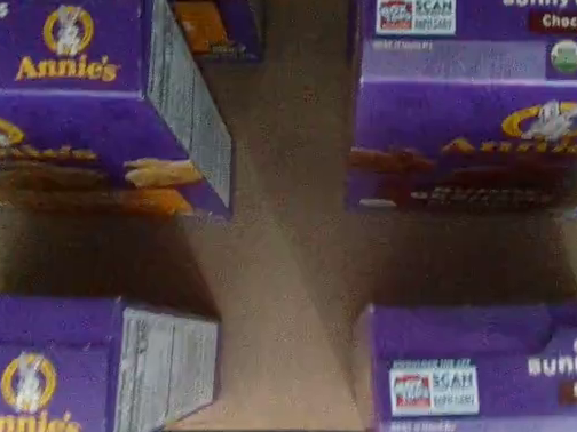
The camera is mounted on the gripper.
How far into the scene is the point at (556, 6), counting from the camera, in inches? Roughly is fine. 9 in
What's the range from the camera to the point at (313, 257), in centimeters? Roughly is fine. 41 cm
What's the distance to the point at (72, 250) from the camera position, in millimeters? 413 mm
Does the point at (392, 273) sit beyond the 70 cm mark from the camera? No
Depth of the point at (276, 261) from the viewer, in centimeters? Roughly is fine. 41 cm
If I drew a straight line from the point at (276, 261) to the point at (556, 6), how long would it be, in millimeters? 230 mm
